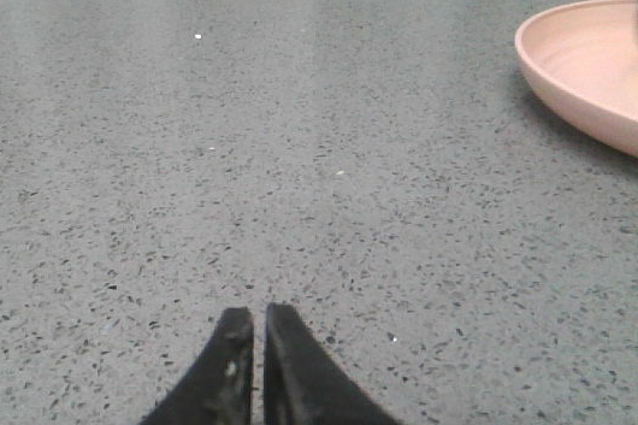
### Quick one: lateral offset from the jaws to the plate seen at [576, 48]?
right: 190 mm

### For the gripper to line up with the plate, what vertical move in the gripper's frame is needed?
up: 37 mm

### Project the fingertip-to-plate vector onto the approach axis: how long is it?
258 mm

